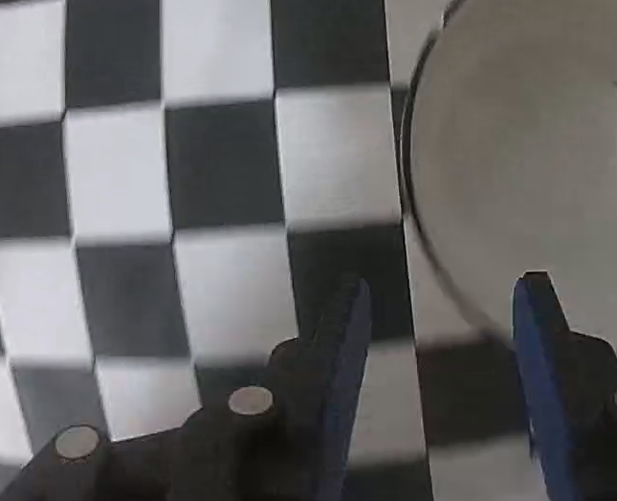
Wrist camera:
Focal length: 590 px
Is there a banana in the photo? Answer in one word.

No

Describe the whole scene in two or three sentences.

The camera looks down at a surface with a black and white checkered pattern. A round, pale dish with a dark rim is partly visible at the upper right. Two gripper fingers, black with blue inner faces, reach in from the bottom of the view.

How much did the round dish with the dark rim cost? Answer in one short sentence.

I can't tell its price from the photo.

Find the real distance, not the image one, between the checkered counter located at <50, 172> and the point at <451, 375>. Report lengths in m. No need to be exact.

approx. 0.15 meters

